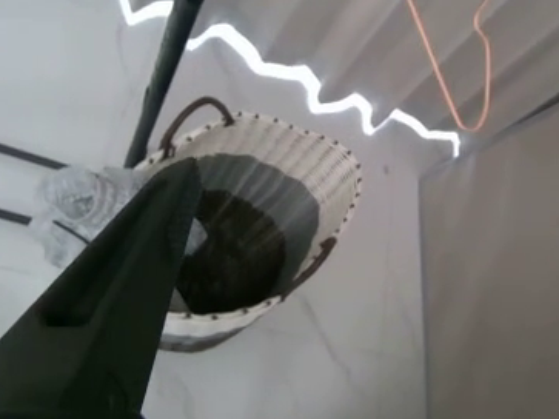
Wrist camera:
What depth would a depth sensor at the camera report for pixel (31, 151) (cm)? 122
Range to pixel (96, 34) (cm)? 140
Estimate how far from the lens pixel (156, 17) is. Use cm. 146
Given pixel (187, 348) and pixel (74, 91), return the one farther from the camera. pixel (74, 91)
Pixel (74, 91) and pixel (96, 34): distance (cm)? 19
I need to know if pixel (93, 88) is closer than 200 centimetres to the camera. (yes/no) yes
